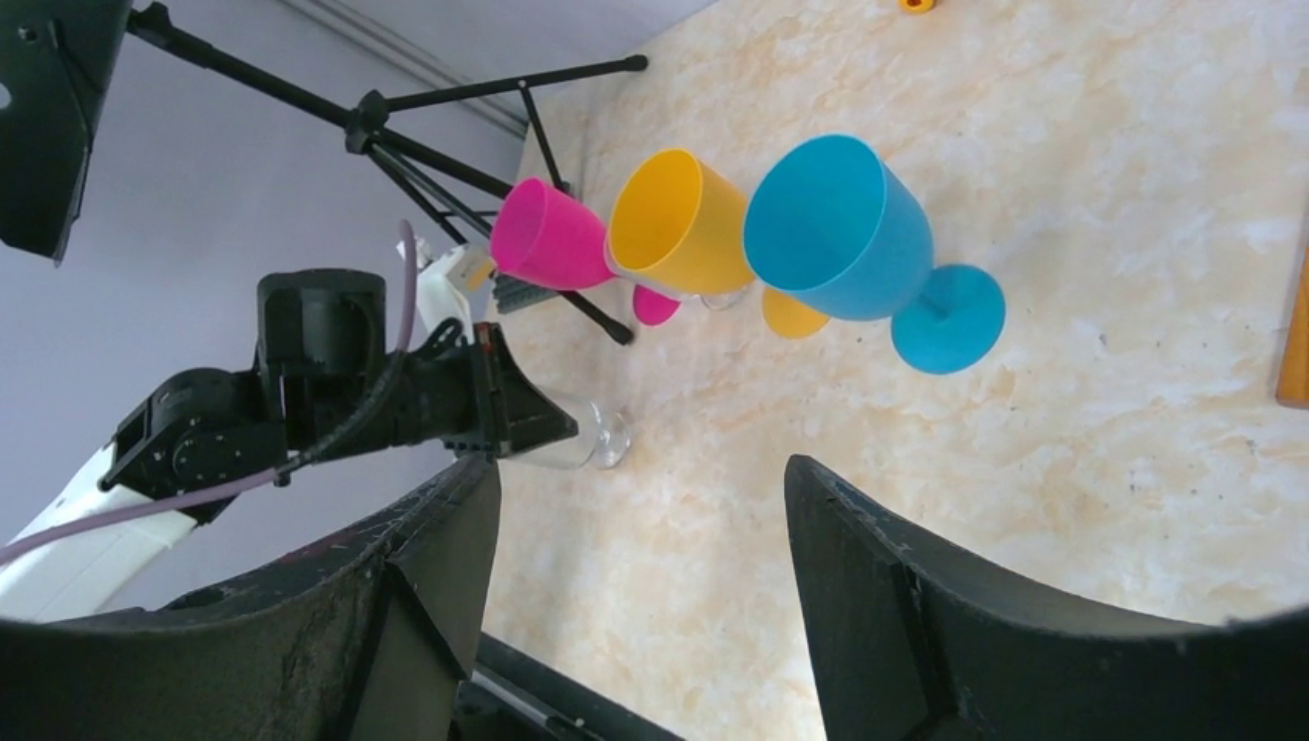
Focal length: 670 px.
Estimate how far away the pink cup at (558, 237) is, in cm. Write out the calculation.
Actual size ~ 7.4 cm
Opposite edges: (541, 285), (573, 200)
Apparent size = sqrt((573 - 541)**2 + (285 - 200)**2) = 91 px
Distance = focal length * actual size / apparent size = 670 * 7.4 / 91 = 54.5 cm
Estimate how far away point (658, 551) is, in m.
0.571
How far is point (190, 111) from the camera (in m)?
0.729
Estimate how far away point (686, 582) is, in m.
0.541
